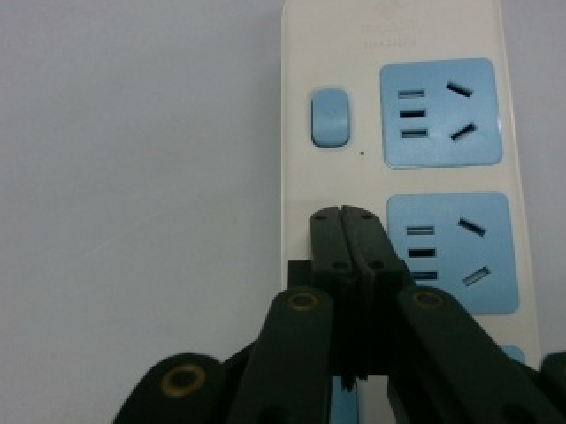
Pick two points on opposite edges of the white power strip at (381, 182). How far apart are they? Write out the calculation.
Actual size ≈ 6.8 cm
Opposite edges: (283, 182), (519, 182)
Apparent size = 519 − 283 = 236 px
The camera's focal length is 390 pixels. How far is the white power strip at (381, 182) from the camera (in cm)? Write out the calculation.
Distance from the camera = focal length × actual size / apparent size = 390 × 6.8 / 236 = 11.2 cm
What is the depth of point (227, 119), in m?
0.154
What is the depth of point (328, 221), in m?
0.091
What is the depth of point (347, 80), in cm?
12.0
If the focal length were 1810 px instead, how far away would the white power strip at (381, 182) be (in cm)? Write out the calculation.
Distance from the camera = focal length × actual size / apparent size = 1810 × 6.8 / 236 = 52.2 cm
